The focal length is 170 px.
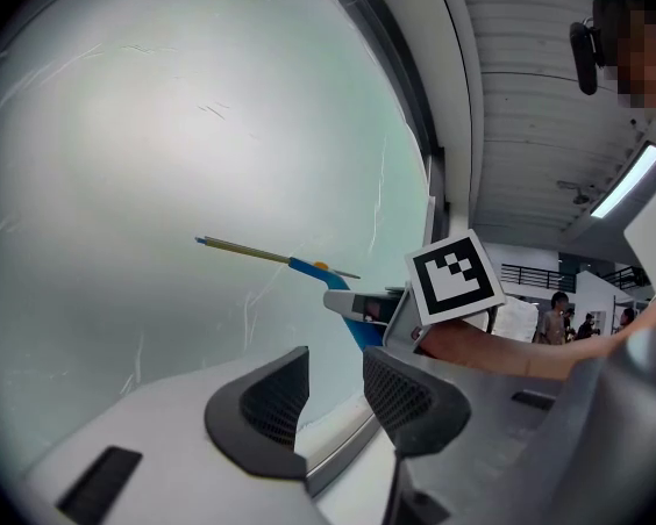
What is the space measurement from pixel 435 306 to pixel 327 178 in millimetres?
295

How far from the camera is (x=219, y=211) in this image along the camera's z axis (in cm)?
18.6

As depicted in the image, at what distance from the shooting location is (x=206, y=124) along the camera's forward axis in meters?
0.151

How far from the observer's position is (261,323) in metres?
0.249

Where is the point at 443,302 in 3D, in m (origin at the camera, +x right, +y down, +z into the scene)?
(0.088, 0.031, 0.117)

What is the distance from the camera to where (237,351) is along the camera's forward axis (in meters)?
0.221

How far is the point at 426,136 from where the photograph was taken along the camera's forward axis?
1.118 meters

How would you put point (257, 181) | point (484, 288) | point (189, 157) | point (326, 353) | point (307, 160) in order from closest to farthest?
point (484, 288)
point (189, 157)
point (257, 181)
point (307, 160)
point (326, 353)

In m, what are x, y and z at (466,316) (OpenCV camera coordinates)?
(0.105, 0.041, 0.108)

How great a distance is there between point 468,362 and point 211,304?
276mm

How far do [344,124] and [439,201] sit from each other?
1213mm

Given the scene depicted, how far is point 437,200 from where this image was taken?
1194 mm

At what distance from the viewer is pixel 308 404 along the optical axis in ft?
1.185

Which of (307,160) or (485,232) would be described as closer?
(307,160)

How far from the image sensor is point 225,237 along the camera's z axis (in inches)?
7.73

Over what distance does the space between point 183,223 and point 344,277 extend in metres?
0.326

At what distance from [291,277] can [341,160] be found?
0.878 ft

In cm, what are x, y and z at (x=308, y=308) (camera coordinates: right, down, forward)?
(-3.7, 8.7, 32.6)

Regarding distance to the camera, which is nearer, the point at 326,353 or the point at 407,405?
the point at 407,405

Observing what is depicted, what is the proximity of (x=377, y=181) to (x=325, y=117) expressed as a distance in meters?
0.253

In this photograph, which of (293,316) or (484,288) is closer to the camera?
(484,288)

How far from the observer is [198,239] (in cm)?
17.2

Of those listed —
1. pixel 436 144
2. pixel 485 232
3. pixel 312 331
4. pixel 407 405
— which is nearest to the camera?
pixel 407 405
